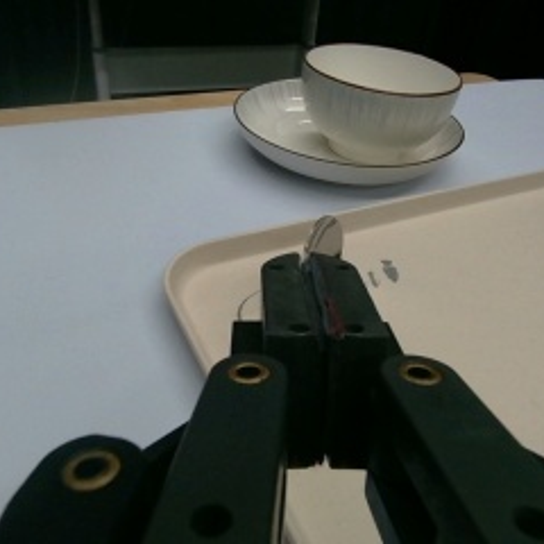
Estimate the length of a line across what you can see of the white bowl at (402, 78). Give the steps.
Actual size: about 9.9 cm
Opposite edges: (307, 94), (448, 117)
Apparent size = sqrt((448 - 307)^2 + (117 - 94)^2) = 143 px
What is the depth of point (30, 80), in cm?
155.9
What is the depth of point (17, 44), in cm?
148.6
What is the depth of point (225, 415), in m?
0.06
